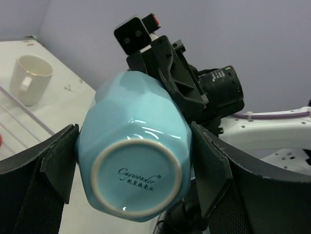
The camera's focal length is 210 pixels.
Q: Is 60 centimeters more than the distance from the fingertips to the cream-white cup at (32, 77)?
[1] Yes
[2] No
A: [1]
